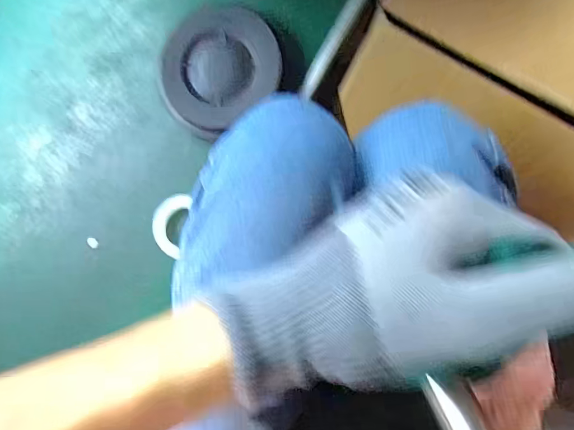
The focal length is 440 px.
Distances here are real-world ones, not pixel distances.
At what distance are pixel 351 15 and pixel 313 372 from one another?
0.336m

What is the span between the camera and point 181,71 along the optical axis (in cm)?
39.5

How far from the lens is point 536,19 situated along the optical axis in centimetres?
36.0

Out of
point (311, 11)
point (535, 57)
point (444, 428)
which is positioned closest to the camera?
point (444, 428)

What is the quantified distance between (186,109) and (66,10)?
0.562 ft

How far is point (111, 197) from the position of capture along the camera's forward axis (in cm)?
42.4

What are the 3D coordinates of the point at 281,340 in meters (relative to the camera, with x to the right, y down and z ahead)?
(-0.002, 0.048, 0.167)

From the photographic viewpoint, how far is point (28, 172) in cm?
43.1

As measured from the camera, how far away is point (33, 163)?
429mm

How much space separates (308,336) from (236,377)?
31 millimetres

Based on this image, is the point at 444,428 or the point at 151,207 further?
the point at 151,207

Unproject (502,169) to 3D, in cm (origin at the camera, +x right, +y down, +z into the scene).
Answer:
(13.6, -2.9, 28.3)

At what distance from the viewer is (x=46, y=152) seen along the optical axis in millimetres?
426

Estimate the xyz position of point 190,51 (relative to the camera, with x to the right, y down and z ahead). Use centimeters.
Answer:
(-8.8, -14.9, 39.6)

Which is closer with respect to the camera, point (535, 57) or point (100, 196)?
point (535, 57)

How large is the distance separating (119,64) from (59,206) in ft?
0.499

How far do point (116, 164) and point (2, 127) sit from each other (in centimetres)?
12.3

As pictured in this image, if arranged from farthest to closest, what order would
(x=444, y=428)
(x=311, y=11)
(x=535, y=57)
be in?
1. (x=311, y=11)
2. (x=535, y=57)
3. (x=444, y=428)

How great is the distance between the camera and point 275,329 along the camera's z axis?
16.8 cm

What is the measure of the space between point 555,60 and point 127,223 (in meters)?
0.398

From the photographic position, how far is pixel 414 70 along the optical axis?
1.218ft

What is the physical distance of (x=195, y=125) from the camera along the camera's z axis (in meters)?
0.397

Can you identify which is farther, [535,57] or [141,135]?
[141,135]
